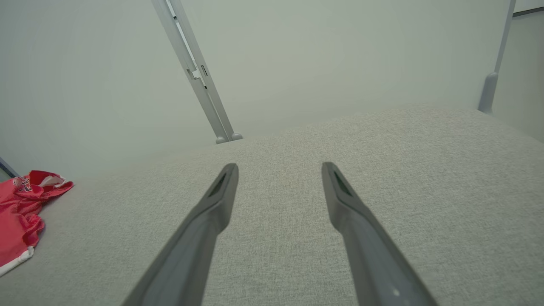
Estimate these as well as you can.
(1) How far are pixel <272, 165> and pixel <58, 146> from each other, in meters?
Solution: 1.057 m.
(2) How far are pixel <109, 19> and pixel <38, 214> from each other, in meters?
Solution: 0.572 m.
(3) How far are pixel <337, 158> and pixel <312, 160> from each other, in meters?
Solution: 0.037 m.
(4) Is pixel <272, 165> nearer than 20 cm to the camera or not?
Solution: No.
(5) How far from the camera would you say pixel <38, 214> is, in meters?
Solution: 0.429 m.
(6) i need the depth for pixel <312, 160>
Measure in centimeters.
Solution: 32.4 cm.
